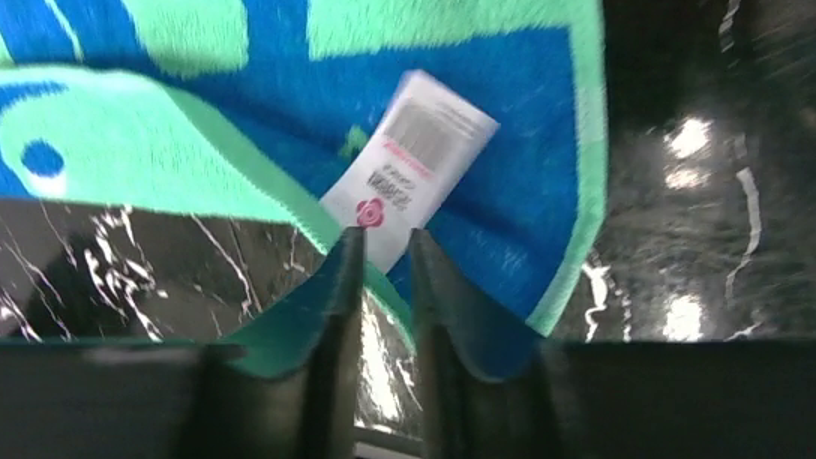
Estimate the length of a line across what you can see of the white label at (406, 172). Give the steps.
Actual size ≈ 2.7 cm
Edges: (367, 144), (444, 200)
Size in the image = √((444 - 367)² + (200 - 144)²) = 95 px
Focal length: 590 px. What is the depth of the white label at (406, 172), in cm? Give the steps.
Distance = focal length · actual size / size in the image = 590 · 2.7 / 95 = 16.8 cm
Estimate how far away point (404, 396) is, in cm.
24.7
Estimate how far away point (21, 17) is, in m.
0.222
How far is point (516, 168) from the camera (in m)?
0.167
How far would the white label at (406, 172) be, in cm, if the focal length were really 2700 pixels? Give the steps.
Distance = focal length · actual size / size in the image = 2700 · 2.7 / 95 = 76.7 cm
